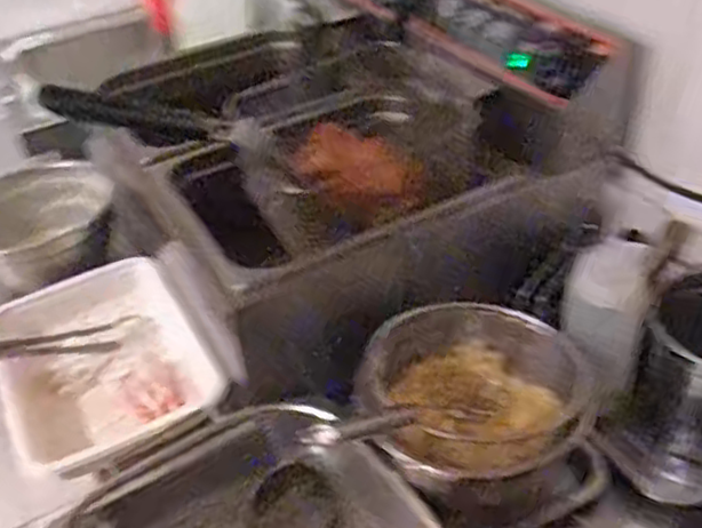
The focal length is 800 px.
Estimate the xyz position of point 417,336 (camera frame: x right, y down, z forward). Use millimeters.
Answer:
(60, 66, 722)

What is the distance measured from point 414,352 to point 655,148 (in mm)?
313

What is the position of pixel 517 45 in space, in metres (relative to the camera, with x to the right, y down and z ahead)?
(0.171, -0.226, 0.825)

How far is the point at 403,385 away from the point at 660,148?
0.342 meters

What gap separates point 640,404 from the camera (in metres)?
0.739

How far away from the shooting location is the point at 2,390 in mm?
784

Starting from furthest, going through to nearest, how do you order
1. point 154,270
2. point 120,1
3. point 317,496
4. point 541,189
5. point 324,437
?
1. point 120,1
2. point 154,270
3. point 541,189
4. point 317,496
5. point 324,437

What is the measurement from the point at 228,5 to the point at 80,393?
2.829 feet

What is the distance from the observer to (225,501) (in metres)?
0.721

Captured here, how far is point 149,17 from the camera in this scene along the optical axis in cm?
178.9

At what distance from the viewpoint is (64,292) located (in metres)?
0.911

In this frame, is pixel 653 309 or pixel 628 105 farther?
pixel 628 105

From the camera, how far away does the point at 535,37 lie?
810 mm

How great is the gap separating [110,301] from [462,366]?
1.452 feet

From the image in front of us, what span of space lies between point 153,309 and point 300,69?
0.389 metres

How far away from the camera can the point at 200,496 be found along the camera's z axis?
0.716m

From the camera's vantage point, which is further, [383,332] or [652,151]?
[652,151]

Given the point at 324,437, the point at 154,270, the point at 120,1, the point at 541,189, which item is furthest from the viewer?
the point at 120,1

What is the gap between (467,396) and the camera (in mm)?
736

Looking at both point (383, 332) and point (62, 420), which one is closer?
point (383, 332)

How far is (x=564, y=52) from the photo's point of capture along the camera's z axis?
77.6 centimetres

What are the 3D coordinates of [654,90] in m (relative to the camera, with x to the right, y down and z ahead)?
(0.292, -0.167, 0.772)

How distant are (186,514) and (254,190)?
320 mm
